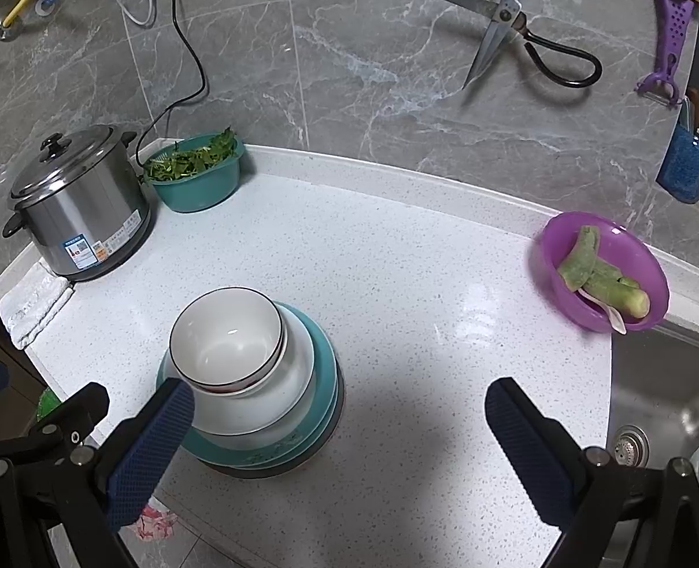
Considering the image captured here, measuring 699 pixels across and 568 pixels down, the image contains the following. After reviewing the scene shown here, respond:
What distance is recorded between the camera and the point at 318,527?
0.984 ft

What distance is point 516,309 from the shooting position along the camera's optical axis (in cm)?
45.0

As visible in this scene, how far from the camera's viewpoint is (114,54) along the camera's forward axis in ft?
1.795

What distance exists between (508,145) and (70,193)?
673 mm

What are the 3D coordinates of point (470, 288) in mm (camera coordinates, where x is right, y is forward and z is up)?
(168, 477, -8)

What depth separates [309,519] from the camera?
30.6 centimetres

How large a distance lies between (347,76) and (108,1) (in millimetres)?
610

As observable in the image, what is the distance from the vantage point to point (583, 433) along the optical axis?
0.329 m

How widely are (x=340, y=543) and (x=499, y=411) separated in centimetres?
29.3

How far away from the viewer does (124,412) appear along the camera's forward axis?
37.2 cm

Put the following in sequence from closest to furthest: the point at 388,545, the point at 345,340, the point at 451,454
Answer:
the point at 388,545
the point at 451,454
the point at 345,340

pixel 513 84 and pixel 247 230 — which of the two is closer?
pixel 513 84

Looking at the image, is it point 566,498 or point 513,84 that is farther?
point 513,84

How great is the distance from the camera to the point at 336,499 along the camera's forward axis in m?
0.321

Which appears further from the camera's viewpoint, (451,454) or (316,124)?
(316,124)

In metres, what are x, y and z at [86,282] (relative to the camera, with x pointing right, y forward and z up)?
(-0.487, 0.527, -0.005)

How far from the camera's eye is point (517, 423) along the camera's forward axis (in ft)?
0.293

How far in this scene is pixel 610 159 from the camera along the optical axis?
0.381m

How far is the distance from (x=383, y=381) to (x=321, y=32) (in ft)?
1.668

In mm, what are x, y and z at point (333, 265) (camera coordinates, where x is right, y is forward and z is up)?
(-23, 518, 26)

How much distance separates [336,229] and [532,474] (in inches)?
20.15

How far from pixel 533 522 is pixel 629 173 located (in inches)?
18.43

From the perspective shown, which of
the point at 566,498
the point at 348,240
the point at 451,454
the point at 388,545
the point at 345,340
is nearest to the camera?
the point at 566,498
